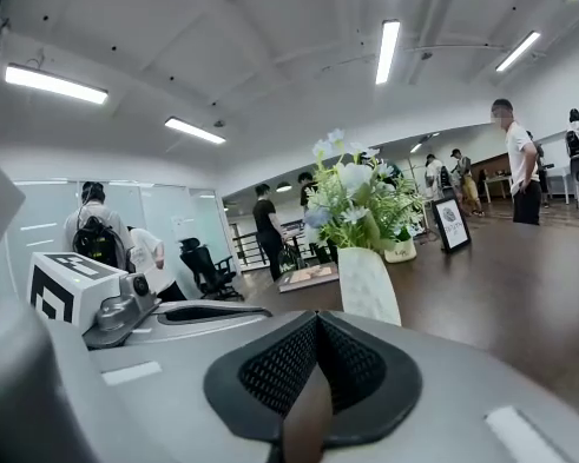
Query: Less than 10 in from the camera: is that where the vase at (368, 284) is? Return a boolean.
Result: true
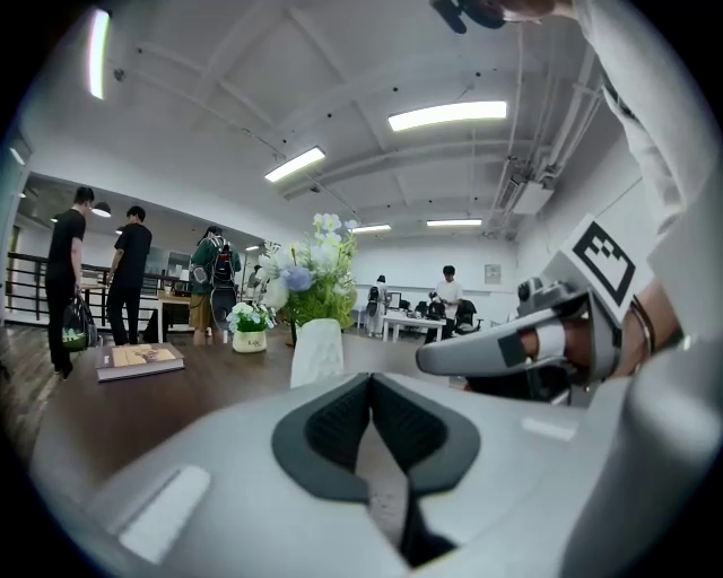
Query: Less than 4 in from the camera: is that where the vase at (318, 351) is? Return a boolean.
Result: false
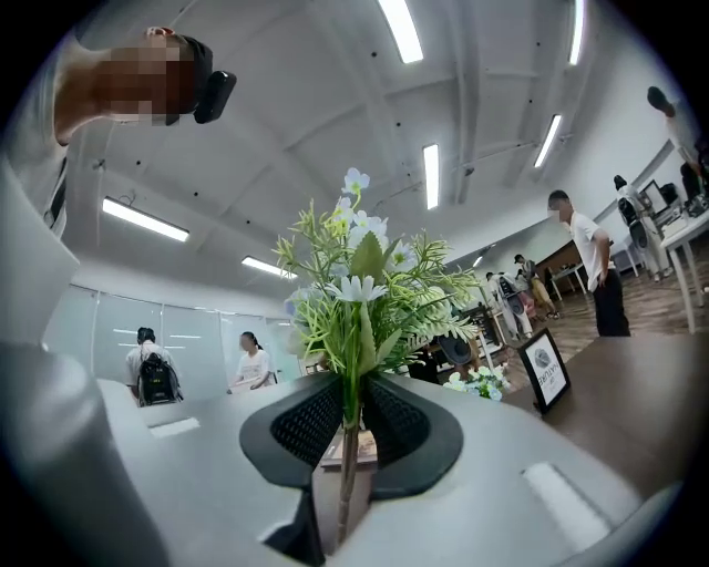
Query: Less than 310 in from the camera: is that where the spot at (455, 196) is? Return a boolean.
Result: true
